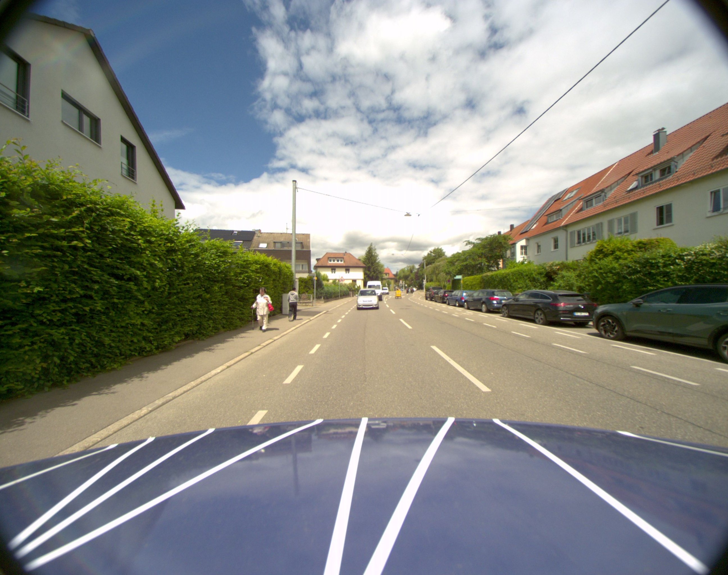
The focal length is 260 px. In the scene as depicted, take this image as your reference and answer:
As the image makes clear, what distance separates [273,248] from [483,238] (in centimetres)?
2747

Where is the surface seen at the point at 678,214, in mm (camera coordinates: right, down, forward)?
(19790, -4767, 16154)

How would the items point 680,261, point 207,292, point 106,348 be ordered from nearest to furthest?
point 106,348, point 207,292, point 680,261

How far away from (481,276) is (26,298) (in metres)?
28.2

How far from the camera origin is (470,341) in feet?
25.6

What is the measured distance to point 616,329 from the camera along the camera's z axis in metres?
7.44

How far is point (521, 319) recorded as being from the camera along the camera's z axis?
13186mm

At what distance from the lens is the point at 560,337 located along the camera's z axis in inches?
335

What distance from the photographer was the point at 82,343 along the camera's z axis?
13.7 ft

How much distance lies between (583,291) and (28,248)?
2114 centimetres

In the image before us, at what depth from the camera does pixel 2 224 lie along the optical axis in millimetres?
3070

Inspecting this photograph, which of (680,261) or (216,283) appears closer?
(216,283)

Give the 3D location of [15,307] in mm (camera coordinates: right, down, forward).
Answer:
(-4309, 207, 3152)

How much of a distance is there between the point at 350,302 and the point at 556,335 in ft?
73.7

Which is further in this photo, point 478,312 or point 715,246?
point 478,312

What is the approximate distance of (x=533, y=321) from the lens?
40.3 feet

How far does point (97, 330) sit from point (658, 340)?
465 inches

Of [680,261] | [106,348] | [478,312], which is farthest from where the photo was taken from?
[478,312]

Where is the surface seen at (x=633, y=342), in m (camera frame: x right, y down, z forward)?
(8.03, 1.57, 7.66)

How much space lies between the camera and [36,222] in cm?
347

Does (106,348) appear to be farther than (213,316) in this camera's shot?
No

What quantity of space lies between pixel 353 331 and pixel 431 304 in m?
16.0

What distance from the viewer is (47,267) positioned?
359 centimetres
